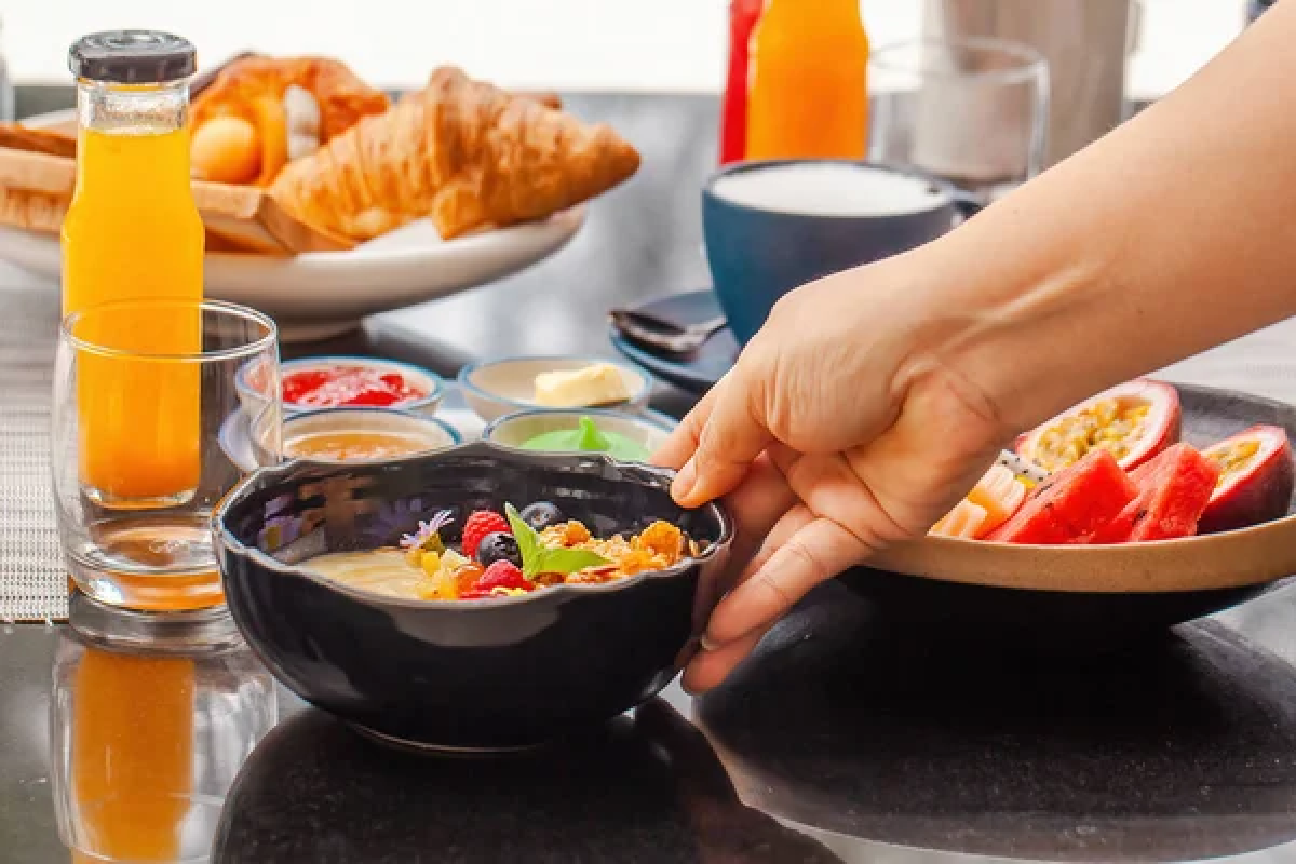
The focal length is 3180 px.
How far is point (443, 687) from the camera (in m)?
0.93
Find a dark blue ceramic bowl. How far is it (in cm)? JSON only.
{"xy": [478, 638], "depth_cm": 92.0}
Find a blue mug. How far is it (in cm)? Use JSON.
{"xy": [813, 225], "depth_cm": 130.4}
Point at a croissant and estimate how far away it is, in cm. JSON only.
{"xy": [454, 163], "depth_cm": 140.7}
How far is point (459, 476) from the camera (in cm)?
102.7
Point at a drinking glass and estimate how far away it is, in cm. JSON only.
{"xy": [154, 443], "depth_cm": 102.7}
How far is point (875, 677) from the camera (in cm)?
103.7
